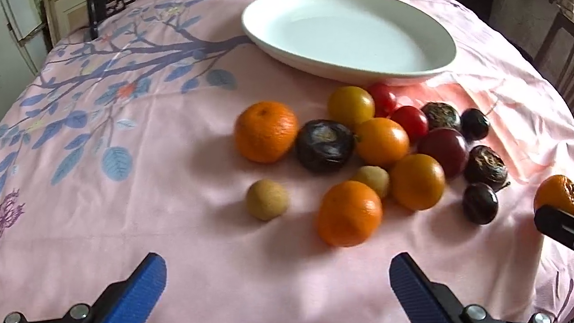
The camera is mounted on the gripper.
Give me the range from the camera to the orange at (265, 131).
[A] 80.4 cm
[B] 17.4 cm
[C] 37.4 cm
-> [B]
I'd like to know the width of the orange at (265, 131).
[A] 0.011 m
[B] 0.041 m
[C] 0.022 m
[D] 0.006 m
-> [B]
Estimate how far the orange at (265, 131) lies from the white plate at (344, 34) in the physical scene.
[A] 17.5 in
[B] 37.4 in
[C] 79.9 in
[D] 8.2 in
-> [D]
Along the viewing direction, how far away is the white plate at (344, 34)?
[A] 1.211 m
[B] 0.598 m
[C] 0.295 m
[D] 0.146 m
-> [C]
